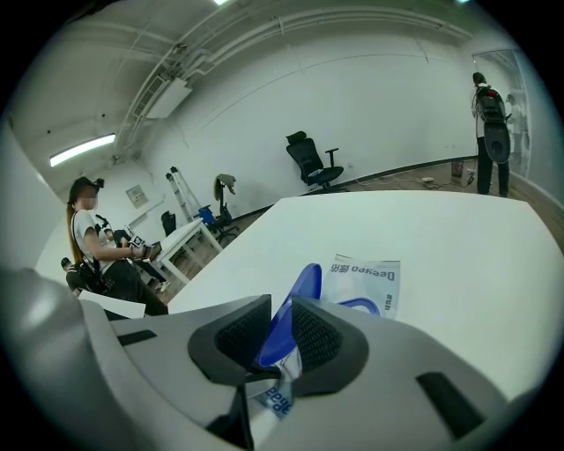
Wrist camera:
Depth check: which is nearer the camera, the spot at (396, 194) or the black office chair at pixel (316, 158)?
spot at (396, 194)
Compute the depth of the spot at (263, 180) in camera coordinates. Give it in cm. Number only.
233.6
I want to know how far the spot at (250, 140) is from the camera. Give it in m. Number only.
1.961
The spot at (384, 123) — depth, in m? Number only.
1.461
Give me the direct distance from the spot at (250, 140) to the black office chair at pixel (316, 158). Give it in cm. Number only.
114.2
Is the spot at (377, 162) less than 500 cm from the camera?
yes
